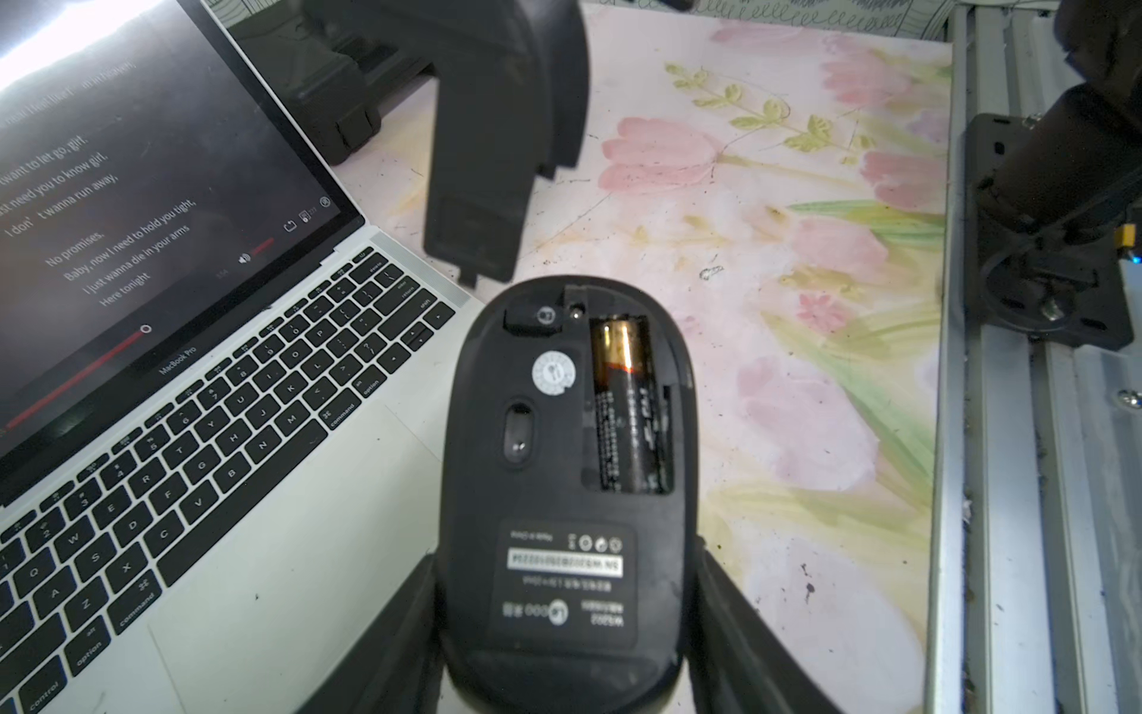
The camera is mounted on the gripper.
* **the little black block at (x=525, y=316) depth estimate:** 3.9 in.
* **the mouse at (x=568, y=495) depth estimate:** 3.3 in.
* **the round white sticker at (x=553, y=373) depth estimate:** 3.7 in.
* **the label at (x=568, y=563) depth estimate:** 3.1 in.
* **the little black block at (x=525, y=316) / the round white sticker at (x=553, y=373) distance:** 0.6 in.
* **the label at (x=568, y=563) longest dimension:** 1.1 in.
